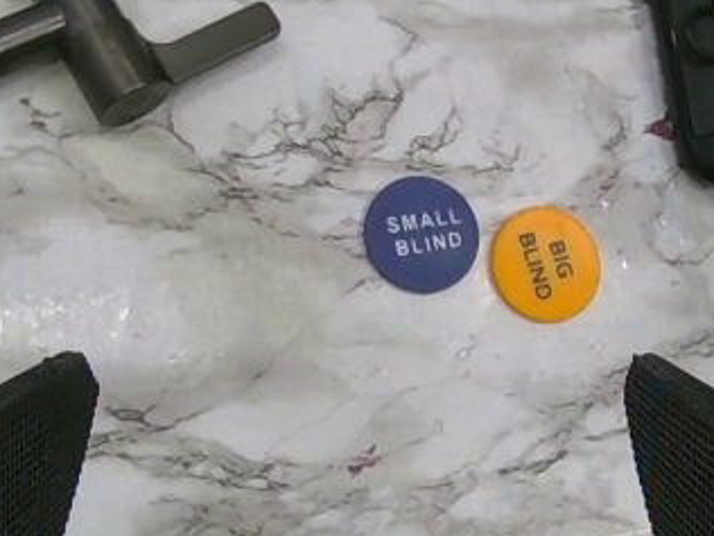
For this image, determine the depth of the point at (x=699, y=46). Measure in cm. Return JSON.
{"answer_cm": 37.8}
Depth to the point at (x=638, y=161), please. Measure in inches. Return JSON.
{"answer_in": 15.3}
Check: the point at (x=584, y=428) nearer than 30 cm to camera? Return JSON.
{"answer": false}
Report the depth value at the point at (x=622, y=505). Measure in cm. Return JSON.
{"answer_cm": 35.7}
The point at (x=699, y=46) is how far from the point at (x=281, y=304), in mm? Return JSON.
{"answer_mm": 213}
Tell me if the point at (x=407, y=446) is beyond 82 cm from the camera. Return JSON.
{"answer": false}
